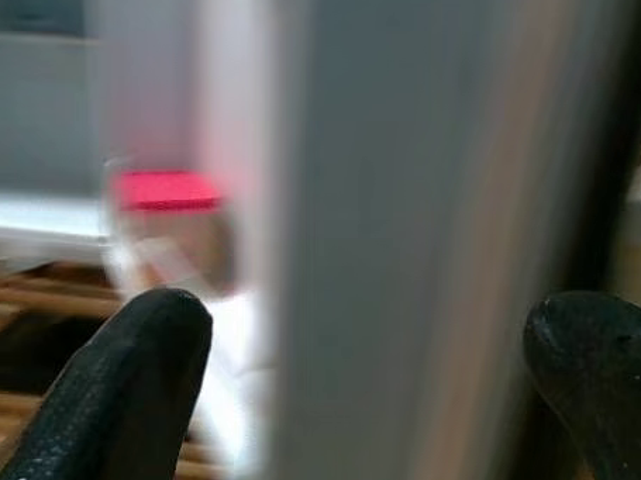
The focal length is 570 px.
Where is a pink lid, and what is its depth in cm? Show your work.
Pixel: (144, 190)
Edge pixels: (114, 191), (219, 191)
Span in pixels = 219 − 114 = 105 px
Actual span ≈ 6.7 cm
Depth = focal length × actual span ÷ span in pixels = 570 × 6.7 ÷ 105 = 36.4 cm
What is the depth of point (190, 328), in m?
0.09
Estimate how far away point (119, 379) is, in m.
0.07
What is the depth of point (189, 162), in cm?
41.2
